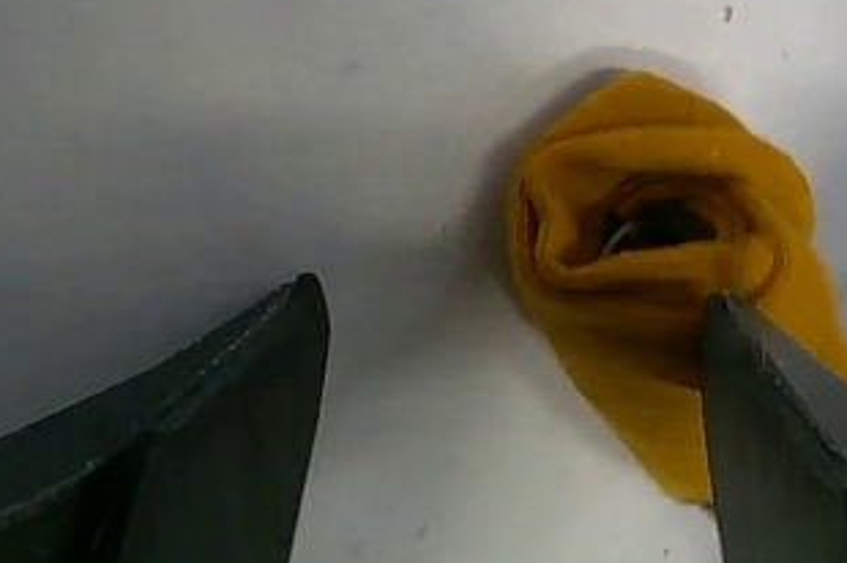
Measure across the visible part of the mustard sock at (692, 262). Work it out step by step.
Real size ≈ 5.1 cm
Edges: (567, 365), (802, 173)
Apparent size = √((802 - 567)² + (365 - 173)²) = 303 px
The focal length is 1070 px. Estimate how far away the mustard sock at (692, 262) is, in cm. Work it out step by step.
Depth = focal length · real size / apparent size = 1070 · 5.1 / 303 = 18.0 cm
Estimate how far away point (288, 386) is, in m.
0.130
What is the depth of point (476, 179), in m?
0.171
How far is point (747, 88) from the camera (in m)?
0.219
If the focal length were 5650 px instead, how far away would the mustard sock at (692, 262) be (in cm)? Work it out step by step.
Depth = focal length · real size / apparent size = 5650 · 5.1 / 303 = 95.1 cm
